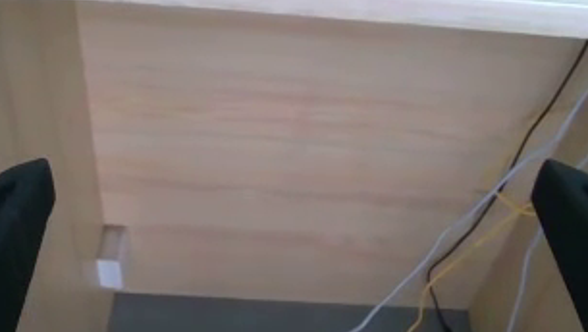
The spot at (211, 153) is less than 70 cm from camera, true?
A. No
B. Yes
A

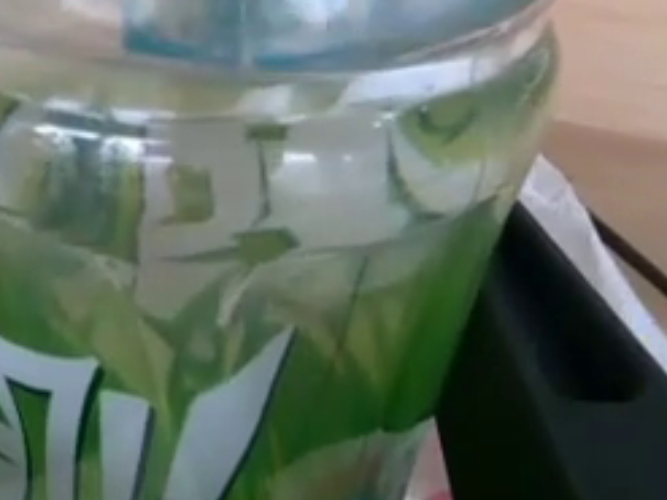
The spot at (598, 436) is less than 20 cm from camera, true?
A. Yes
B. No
A

